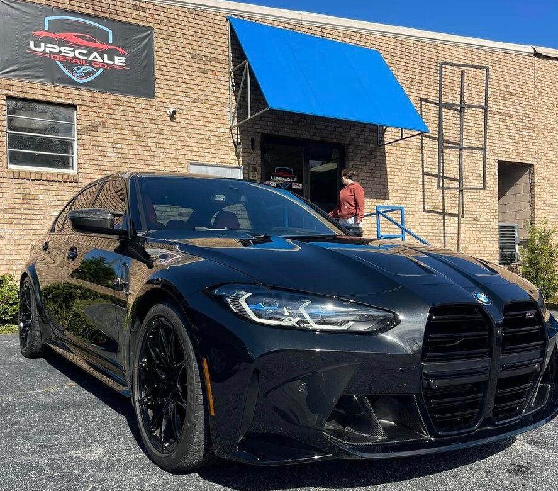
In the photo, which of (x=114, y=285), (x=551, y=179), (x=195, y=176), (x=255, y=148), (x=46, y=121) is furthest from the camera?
(x=551, y=179)

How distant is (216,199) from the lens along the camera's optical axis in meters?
3.70

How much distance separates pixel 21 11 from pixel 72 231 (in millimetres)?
6466

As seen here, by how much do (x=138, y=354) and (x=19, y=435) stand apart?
955 millimetres

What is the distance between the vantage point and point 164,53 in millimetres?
10319

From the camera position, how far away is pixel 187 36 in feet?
34.6

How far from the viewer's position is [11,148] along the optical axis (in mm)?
9057

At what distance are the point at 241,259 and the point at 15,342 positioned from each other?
4.66 m

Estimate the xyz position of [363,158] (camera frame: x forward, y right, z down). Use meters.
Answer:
(12.32, 1.87, -1.90)

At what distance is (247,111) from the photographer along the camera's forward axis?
11.1m

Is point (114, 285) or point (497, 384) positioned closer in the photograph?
point (497, 384)

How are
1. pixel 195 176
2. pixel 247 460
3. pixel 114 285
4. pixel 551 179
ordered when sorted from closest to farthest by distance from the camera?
pixel 247 460, pixel 114 285, pixel 195 176, pixel 551 179

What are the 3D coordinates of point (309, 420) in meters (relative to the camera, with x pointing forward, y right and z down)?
(2.13, 0.11, 0.67)

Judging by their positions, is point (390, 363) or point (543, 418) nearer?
point (390, 363)

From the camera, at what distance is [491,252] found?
1402 cm

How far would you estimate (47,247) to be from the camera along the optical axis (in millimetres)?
4675

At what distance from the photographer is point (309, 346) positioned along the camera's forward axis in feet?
7.01

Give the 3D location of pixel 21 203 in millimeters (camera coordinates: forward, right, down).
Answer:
(8981, -4120, -680)

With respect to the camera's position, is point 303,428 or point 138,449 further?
point 138,449

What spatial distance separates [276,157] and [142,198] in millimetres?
8230

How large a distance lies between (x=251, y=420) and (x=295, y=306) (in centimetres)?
47

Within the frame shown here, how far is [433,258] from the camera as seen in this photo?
291 centimetres

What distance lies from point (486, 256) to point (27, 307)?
11563 mm
